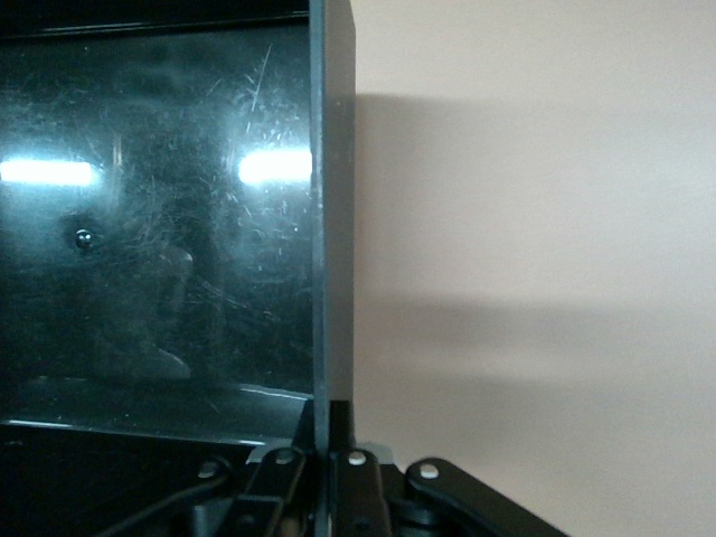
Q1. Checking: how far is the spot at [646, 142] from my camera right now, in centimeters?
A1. ~29.5 cm

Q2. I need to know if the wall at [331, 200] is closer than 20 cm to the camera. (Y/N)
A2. Y

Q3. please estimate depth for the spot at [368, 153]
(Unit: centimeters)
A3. ~29.9 cm

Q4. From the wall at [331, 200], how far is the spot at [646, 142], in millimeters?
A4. ~271 mm

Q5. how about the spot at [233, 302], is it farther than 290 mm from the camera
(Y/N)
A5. N

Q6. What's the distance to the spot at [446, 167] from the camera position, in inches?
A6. ~11.8 in

